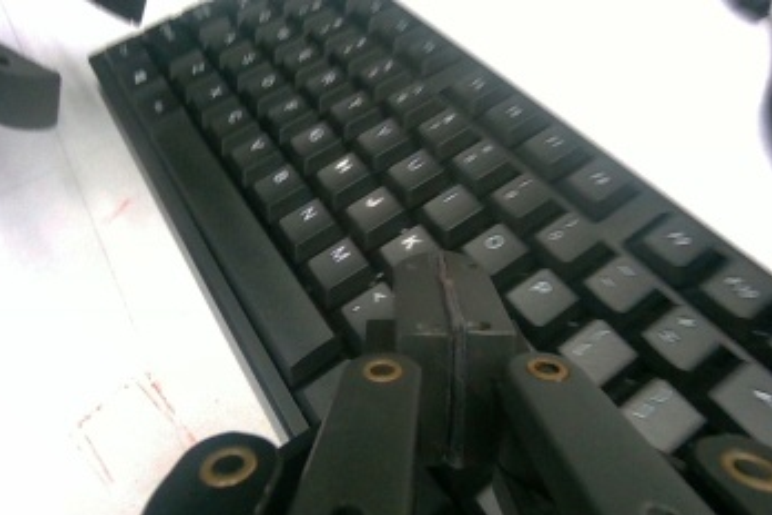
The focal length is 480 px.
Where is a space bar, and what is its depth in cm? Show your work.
Position in the image: (289, 325)
Opposite edges: (217, 259), (263, 231)
Size in the image = √((263 − 217)² + (259 − 231)²) = 54 px
True size ≈ 1.6 cm
Depth = focal length × true size ÷ size in the image = 480 × 1.6 ÷ 54 = 14.2 cm
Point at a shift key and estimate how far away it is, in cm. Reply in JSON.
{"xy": [770, 411], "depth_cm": 10.6}
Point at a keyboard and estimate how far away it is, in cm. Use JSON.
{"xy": [344, 152], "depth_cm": 16.4}
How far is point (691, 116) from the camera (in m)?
0.187
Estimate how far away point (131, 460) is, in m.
0.133
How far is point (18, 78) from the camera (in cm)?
12.3
